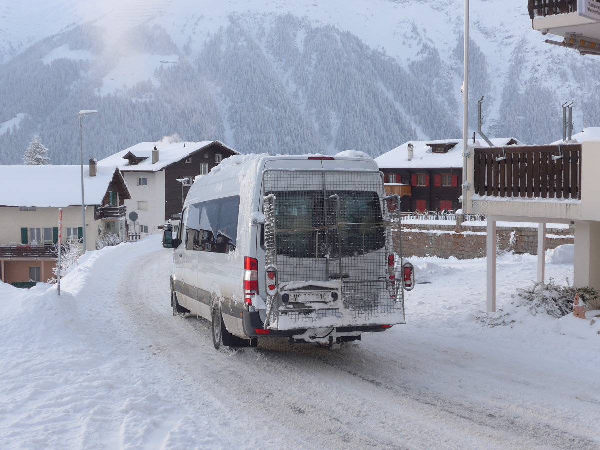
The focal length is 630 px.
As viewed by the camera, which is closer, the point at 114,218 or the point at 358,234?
the point at 358,234

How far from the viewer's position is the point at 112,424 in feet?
20.3

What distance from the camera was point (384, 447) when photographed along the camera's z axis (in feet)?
18.4

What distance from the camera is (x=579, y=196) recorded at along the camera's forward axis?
422 inches

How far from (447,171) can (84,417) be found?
57441 millimetres

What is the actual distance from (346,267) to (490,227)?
17.9 ft

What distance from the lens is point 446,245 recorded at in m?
32.2

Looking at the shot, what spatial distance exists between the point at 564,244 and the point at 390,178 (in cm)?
4008

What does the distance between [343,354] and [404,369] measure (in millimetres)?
1196

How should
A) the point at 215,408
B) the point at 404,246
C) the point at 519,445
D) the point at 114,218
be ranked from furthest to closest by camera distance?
1. the point at 114,218
2. the point at 404,246
3. the point at 215,408
4. the point at 519,445

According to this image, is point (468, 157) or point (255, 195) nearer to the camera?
point (255, 195)

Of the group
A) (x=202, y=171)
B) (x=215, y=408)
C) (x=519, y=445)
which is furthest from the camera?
(x=202, y=171)

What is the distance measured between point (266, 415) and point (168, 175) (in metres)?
64.4

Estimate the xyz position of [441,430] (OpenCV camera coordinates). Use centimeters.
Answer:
(134, 195, 599)

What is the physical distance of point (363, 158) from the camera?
8.88 metres

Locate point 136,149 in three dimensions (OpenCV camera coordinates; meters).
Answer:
(-19.33, -8.91, 74.56)

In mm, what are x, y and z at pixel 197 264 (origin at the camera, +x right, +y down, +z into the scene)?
(-1780, 692, 10961)

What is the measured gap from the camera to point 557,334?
10.4m

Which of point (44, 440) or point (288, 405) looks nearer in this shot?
point (44, 440)

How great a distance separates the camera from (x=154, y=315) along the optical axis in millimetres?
13352

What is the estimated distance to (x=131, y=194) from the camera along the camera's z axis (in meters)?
70.9

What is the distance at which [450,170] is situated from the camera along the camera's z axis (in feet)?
199

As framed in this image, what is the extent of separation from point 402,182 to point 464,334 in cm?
5371
